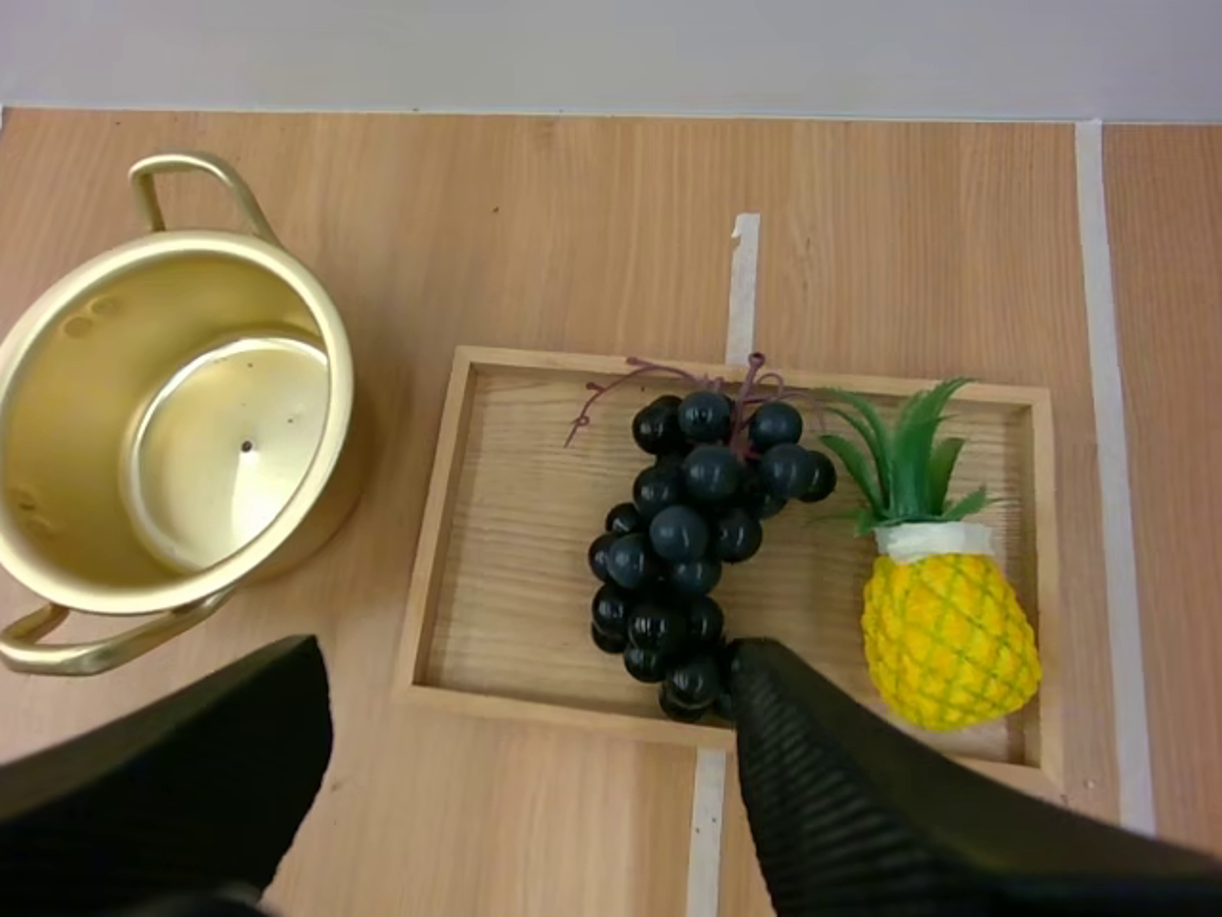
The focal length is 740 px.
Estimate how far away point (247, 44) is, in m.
0.374
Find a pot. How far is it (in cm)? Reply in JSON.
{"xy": [180, 444], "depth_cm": 36.5}
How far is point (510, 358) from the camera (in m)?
0.340
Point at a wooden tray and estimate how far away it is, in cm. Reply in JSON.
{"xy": [503, 583], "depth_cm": 32.8}
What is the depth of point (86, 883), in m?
0.066
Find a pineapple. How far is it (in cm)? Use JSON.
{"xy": [951, 660], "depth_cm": 24.7}
